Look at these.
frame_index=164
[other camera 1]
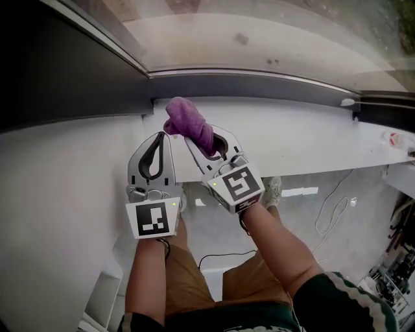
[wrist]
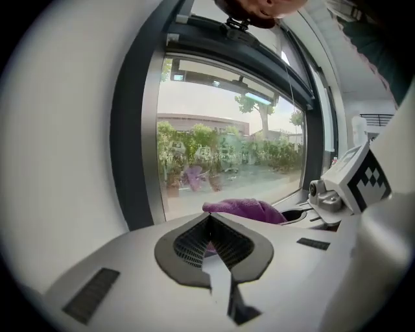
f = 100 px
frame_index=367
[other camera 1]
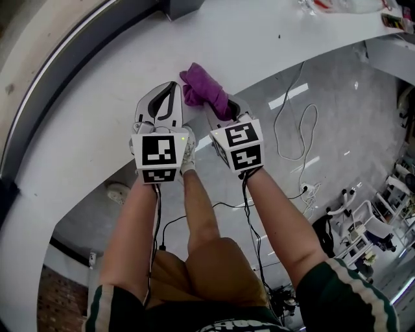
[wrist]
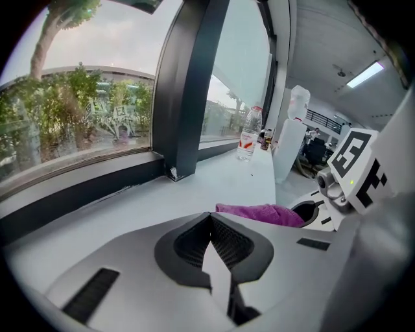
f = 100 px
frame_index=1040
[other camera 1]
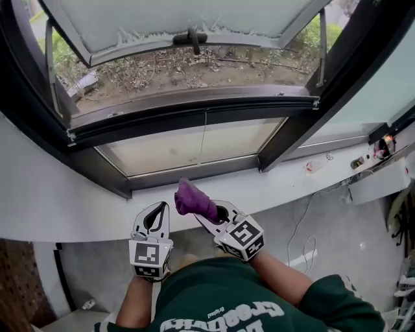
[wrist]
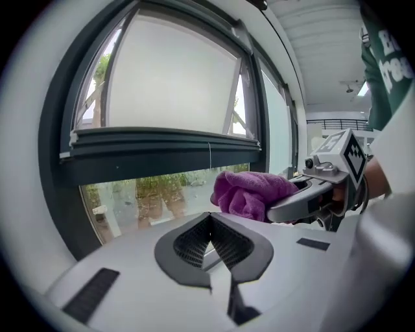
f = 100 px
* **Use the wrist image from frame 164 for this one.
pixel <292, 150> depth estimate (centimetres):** 47
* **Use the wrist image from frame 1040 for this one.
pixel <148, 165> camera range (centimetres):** 23
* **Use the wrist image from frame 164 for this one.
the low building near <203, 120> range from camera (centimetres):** 28
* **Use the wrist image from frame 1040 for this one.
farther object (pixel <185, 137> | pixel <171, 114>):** pixel <171, 114>
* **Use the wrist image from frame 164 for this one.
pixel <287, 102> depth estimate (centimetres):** 41
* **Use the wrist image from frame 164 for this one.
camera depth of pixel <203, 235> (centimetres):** 9
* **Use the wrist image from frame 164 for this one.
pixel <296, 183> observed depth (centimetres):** 53
